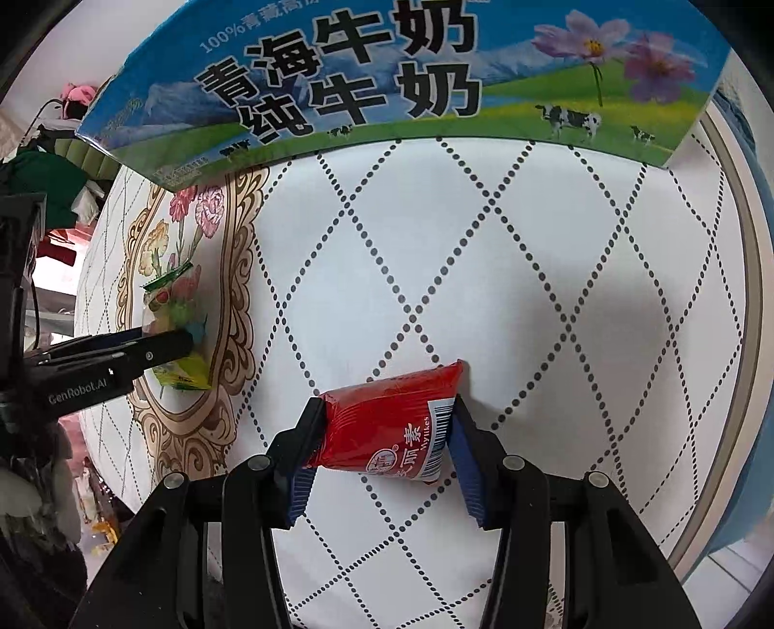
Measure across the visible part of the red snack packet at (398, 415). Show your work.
Physical size ≈ 4.6 cm
Edge pixels: (325, 406), (449, 422)
Apparent size = √((449 - 325)² + (422 - 406)²) = 125 px
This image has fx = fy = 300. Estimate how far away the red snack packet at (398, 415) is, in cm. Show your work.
Depth = focal length × physical size / apparent size = 300 × 4.6 / 125 = 11.0 cm
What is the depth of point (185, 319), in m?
0.172
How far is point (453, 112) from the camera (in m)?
0.122
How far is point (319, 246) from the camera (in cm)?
16.2
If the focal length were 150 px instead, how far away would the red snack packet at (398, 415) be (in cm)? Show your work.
Depth = focal length × physical size / apparent size = 150 × 4.6 / 125 = 5.5 cm
